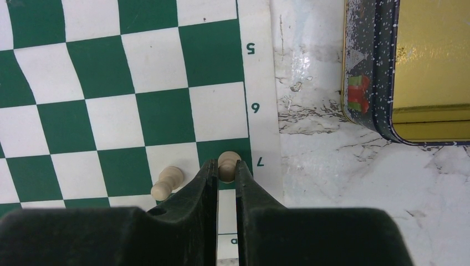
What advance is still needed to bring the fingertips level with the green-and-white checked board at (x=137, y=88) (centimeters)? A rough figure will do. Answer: About 4 centimeters, forward only.
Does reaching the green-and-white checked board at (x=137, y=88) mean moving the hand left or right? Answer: Should be left.
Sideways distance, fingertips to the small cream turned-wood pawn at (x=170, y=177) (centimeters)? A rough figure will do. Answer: 4 centimeters to the left, roughly.
